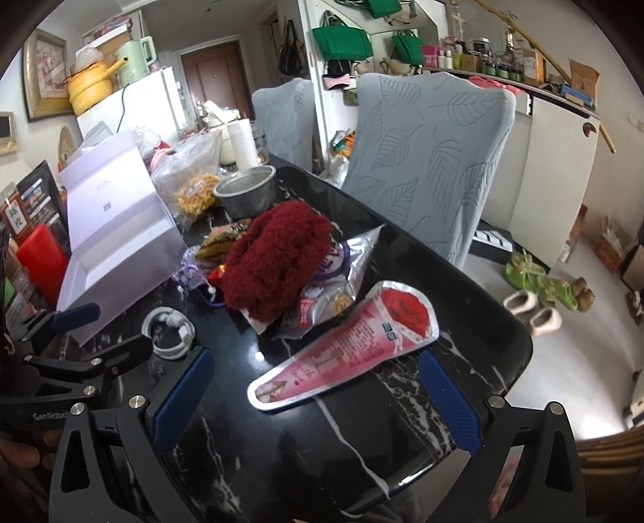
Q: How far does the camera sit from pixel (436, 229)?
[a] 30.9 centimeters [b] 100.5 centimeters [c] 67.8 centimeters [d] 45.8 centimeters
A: d
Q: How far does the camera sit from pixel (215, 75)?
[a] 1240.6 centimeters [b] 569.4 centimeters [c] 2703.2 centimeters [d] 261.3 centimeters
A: d
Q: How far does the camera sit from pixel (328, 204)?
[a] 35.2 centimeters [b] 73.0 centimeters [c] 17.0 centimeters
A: a
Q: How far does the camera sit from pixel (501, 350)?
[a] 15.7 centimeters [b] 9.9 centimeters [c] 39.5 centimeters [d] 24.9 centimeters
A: a
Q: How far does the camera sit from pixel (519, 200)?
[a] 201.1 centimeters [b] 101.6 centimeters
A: b
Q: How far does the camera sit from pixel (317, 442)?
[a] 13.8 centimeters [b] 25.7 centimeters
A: a
